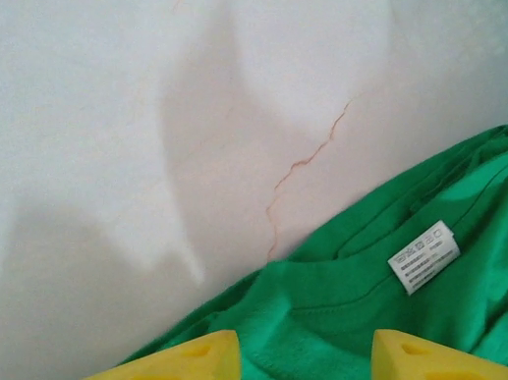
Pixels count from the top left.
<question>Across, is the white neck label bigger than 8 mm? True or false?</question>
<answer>true</answer>
